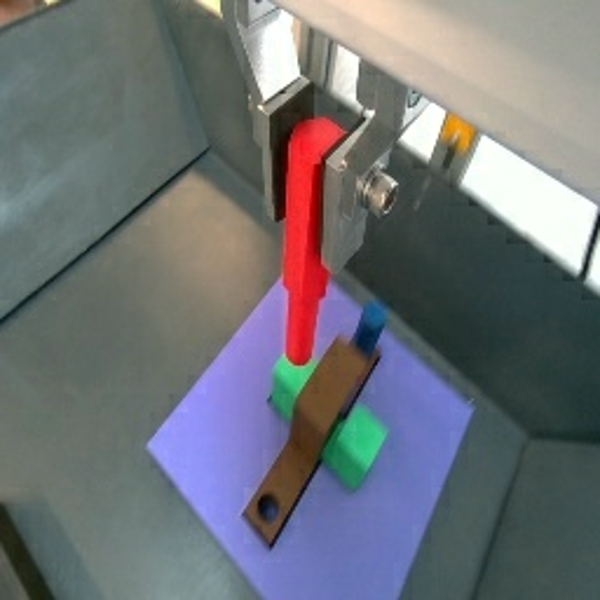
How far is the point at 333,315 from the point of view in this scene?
41.2 cm

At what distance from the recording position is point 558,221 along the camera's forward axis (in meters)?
0.346

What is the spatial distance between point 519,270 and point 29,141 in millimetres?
570

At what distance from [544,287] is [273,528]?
30.6 centimetres

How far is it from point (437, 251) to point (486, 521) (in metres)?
0.223

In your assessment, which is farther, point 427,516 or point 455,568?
point 455,568

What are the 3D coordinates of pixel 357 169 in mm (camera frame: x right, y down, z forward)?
(20, -30, 112)

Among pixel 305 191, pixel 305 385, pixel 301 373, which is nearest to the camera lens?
pixel 305 191

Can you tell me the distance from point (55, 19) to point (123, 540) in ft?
1.563

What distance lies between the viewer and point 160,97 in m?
0.538

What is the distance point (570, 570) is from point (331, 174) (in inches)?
14.49

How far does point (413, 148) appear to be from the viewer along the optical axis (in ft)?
1.300

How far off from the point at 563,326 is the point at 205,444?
355mm

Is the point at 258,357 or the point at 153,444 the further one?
the point at 258,357

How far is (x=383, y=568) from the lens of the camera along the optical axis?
0.308 meters

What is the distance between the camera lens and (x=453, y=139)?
0.400 metres

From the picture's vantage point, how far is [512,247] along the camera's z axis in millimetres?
359

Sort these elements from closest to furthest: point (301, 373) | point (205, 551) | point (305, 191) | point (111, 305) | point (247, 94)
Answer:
point (305, 191) < point (301, 373) < point (205, 551) < point (111, 305) < point (247, 94)

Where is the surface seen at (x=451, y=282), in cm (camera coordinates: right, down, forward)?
(18.1, -1.5, 41.8)

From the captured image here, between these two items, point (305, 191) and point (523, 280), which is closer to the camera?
point (305, 191)

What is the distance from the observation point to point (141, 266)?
48.3 cm

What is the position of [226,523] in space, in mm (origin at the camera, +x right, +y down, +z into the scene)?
(-58, 145, 313)

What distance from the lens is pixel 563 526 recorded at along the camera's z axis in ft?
1.118
